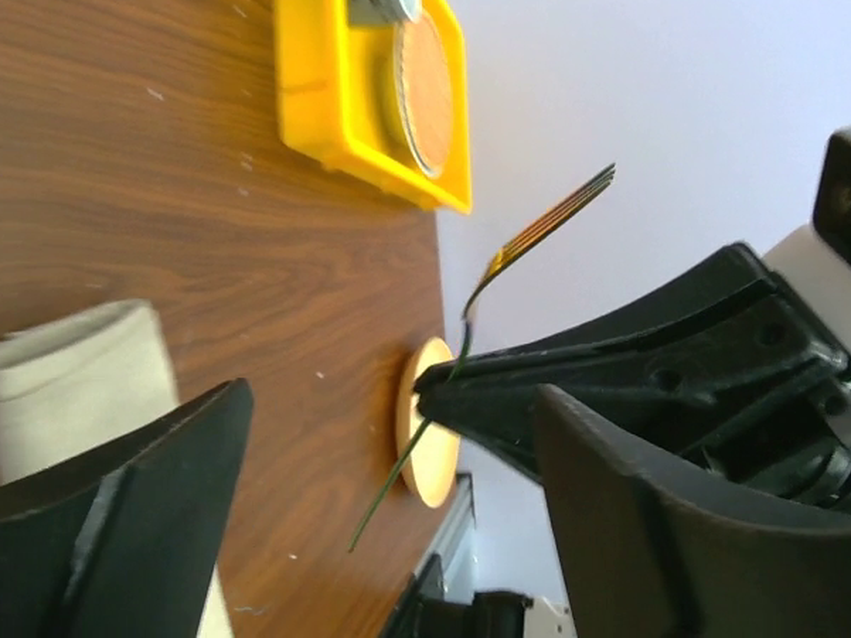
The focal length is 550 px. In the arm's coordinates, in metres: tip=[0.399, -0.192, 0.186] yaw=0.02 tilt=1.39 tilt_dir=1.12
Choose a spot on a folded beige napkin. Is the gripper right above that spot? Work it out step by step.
Folded beige napkin: pixel (80, 384)
Going straight down, the gripper lands at: (32, 401)
Gap right in the picture ~ 0.018 m
Gap up in the picture ~ 0.008 m
Picture right, in the arm's axes = (cos(yaw), sin(yaw)) = (cos(0.02), sin(0.02)) = (1.000, 0.020)
Picture up, in the arm's axes = (-sin(yaw), cos(yaw)) = (-0.020, 1.000)
Move = gap right * picture right + gap up * picture up = 0.018 * (1.000, 0.020) + 0.008 * (-0.020, 1.000) = (0.018, 0.008) m
New position = tip + move = (0.399, -0.192) + (0.018, 0.008) = (0.417, -0.184) m
Length of the move = sqrt(0.018**2 + 0.008**2) = 0.01970 m
Lined up (within 0.02 m)? 0.01970 < 0.02, so yes
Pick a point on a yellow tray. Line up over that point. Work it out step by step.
Yellow tray: pixel (306, 87)
Going straight down, the gripper lands at: (32, 401)
Gap right in the picture ~ 0.164 m
Gap up in the picture ~ 0.234 m
Picture right, in the arm's axes = (cos(yaw), sin(yaw)) = (cos(0.02), sin(0.02)) = (1.000, 0.020)
Picture up, in the arm's axes = (-sin(yaw), cos(yaw)) = (-0.020, 1.000)
Move = gap right * picture right + gap up * picture up = 0.164 * (1.000, 0.020) + 0.234 * (-0.020, 1.000) = (0.159, 0.237) m
New position = tip + move = (0.399, -0.192) + (0.159, 0.237) = (0.558, 0.045) m
Length of the move = sqrt(0.159**2 + 0.237**2) = 0.285 m
Lined up already (within 0.02 m)? 0.285 >= 0.02, so no
